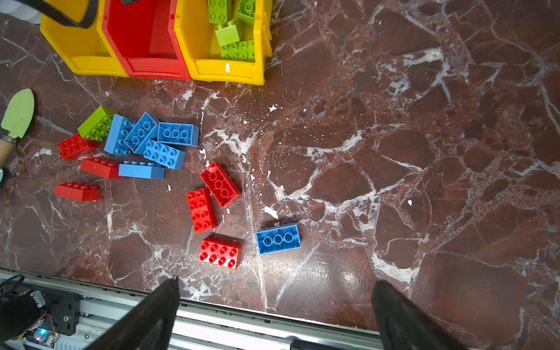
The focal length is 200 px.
Lateral offset, tool tip to the lime green lego at (94,129)? [cm] Roughly is fine. Format: JSON Use signs: + is right.

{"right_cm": -32}

How far vertically does the yellow container at (195,33) sit from the gripper's forward line, in the gripper's own frame? [cm] Roughly is fine. Format: JSON Positive means down.

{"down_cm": -13}

How far does the yellow container at (195,33) sit to either side of the jaws? [cm] Roughly is fine. Format: JSON Positive means right.

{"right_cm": -11}

State whether the blue brick at (278,238) appears left or right of the gripper. Format: JSON

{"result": "right"}

Determine if the end effector, advanced 50cm along its pointing direction, would still be short of the yellow container at (195,33). Format: JSON

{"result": false}

